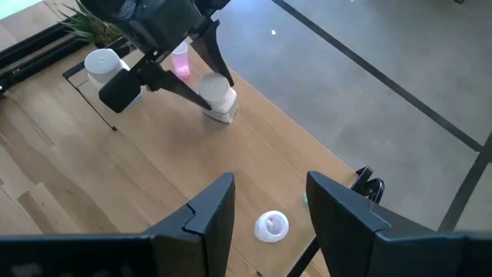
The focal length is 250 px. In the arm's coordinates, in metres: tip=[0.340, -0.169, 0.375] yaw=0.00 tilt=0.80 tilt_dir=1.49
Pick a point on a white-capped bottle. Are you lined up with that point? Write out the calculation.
White-capped bottle: pixel (270, 225)
Spot straight below the gripper: (244, 231)
Offset right in the picture ≈ 0.024 m
Offset up in the picture ≈ -0.001 m
Picture right, in the arm's axes = (cos(yaw), sin(yaw)) = (cos(0.00), sin(0.00)) = (1.000, 0.000)
Picture up, in the arm's axes = (-sin(yaw), cos(yaw)) = (0.000, 1.000)
Move = offset right * picture right + offset up * picture up = 0.024 * (1.000, 0.000) + (-0.001) * (0.000, 1.000) = (0.024, -0.001) m
Target = tip + move = (0.340, -0.169) + (0.024, -0.001) = (0.364, -0.170) m
Distance to move = sqrt(0.024^2 + (-0.001)^2) = 0.024 m
Lined up (within 0.02 m)? 0.024 >= 0.02, so no
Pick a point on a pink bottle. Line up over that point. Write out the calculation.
Pink bottle: pixel (181, 60)
Spot straight below the gripper: (244, 231)
Offset right in the picture ≈ -0.098 m
Offset up in the picture ≈ 0.230 m
Picture right, in the arm's axes = (cos(yaw), sin(yaw)) = (cos(0.00), sin(0.00)) = (1.000, 0.000)
Picture up, in the arm's axes = (-sin(yaw), cos(yaw)) = (0.000, 1.000)
Move = offset right * picture right + offset up * picture up = -0.098 * (1.000, 0.000) + 0.230 * (0.000, 1.000) = (-0.098, 0.230) m
Target = tip + move = (0.340, -0.169) + (-0.098, 0.230) = (0.242, 0.061) m
Distance to move = sqrt((-0.098)^2 + 0.230^2) = 0.250 m
Lined up before the move (within 0.02 m)? 0.250 >= 0.02, so no
